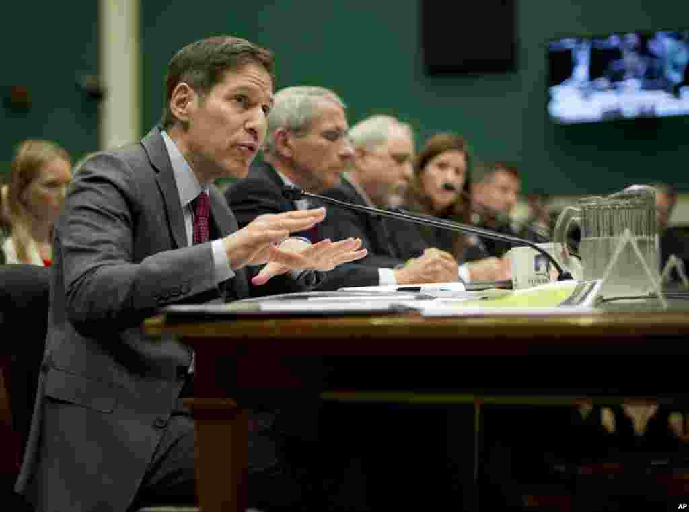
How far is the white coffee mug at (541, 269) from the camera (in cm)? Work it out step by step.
Edge pixels: (510, 273), (577, 261)
Actual size ≈ 15.8 cm
Apparent size = √((577 − 510)² + (273 − 261)²) = 68 px
Focal length ≈ 900 px
Depth = focal length × actual size / apparent size = 900 × 15.8 / 68 = 209.1 cm
